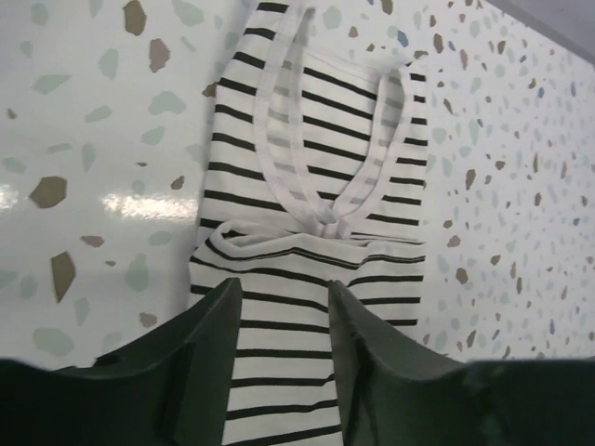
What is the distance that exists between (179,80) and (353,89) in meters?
0.14

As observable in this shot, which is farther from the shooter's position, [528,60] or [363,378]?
[528,60]

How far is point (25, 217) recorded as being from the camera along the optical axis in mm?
186

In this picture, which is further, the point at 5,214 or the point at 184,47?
the point at 184,47

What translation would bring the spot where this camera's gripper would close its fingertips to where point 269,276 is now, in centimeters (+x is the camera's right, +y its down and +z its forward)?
(-1.6, 1.1, 10.8)

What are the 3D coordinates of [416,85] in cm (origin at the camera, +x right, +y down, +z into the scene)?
(9.7, -12.1, 30.8)

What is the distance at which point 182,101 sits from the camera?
0.23 metres

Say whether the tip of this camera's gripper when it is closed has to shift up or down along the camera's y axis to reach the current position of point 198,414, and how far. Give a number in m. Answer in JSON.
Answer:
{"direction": "down", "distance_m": 0.018}

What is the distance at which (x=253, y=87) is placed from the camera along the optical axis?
250mm

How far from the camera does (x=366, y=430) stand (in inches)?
2.47

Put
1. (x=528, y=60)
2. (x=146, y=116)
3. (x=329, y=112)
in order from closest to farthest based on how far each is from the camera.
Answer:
(x=146, y=116) < (x=329, y=112) < (x=528, y=60)

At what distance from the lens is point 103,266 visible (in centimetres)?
20.4

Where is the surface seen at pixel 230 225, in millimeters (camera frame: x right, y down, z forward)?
(-48, 0, 236)

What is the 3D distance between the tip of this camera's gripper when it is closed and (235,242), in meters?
0.09

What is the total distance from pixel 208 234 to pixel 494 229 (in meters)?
0.32

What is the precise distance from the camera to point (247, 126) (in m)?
0.25

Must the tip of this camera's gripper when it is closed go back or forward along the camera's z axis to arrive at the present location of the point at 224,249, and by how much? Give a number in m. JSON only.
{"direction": "forward", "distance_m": 0.066}

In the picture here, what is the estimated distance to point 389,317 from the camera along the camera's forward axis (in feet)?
1.04

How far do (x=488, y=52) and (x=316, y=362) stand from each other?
37.3 cm

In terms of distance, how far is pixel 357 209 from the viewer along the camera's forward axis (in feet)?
0.98

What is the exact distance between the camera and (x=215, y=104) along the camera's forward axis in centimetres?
23.7

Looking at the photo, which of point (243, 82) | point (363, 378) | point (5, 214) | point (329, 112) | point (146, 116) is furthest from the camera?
point (329, 112)

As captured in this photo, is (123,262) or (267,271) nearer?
(123,262)

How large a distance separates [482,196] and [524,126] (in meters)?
0.12

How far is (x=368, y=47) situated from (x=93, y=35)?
0.21 m

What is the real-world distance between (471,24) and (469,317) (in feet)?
1.02

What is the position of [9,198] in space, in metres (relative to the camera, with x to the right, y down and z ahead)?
(-0.149, -0.014, 0.182)
